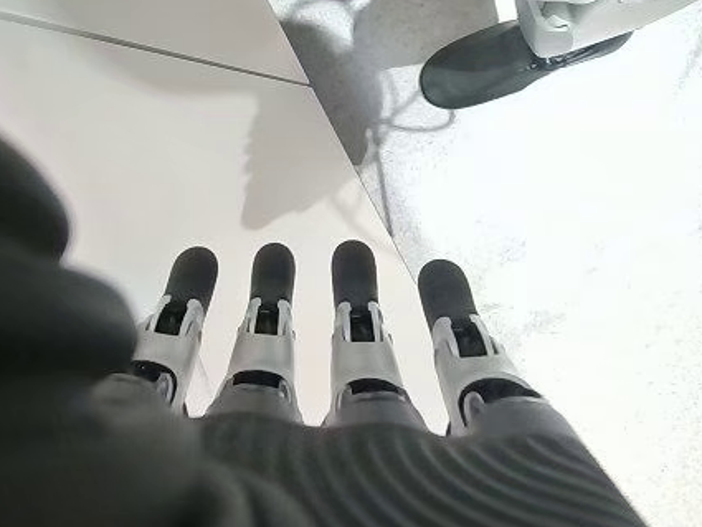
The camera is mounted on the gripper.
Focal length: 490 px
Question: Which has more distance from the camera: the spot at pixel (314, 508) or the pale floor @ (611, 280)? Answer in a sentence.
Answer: In terms of distance to the camera, between the pale floor @ (611, 280) and the spot at pixel (314, 508) the larger belongs to the pale floor @ (611, 280).

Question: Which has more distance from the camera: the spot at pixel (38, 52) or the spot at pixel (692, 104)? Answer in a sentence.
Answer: In terms of distance to the camera, between the spot at pixel (692, 104) and the spot at pixel (38, 52) the larger belongs to the spot at pixel (692, 104).

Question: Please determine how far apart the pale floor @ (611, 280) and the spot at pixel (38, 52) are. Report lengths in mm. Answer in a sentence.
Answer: The spot at pixel (38, 52) lies at a distance from the pale floor @ (611, 280) of about 531 millimetres.

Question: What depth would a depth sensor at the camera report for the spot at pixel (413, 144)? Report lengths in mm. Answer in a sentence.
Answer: From the viewpoint of this photo, the spot at pixel (413, 144) is 532 millimetres away.

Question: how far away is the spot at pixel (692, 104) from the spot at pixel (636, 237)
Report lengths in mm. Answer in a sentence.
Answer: The straight-line distance between the spot at pixel (636, 237) and the spot at pixel (692, 104) is 128 millimetres.

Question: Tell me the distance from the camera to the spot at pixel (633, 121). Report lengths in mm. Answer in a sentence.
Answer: The camera is separated from the spot at pixel (633, 121) by 517 millimetres.

